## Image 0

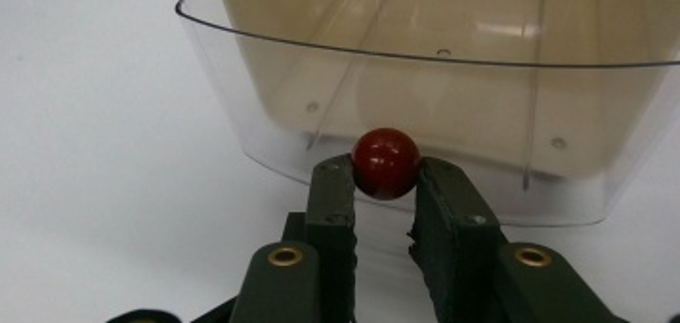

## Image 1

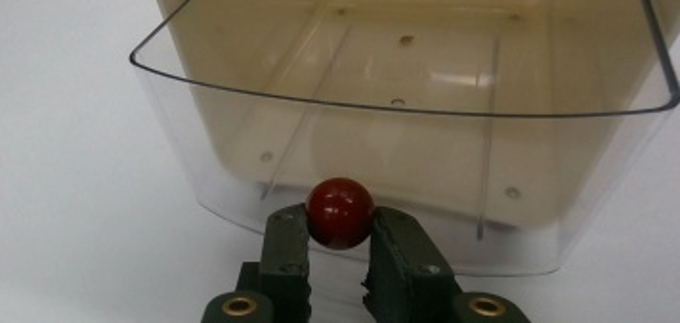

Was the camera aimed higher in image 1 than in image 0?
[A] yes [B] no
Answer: A
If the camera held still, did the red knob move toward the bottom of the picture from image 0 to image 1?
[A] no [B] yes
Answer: B
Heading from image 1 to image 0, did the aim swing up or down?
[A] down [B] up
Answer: A
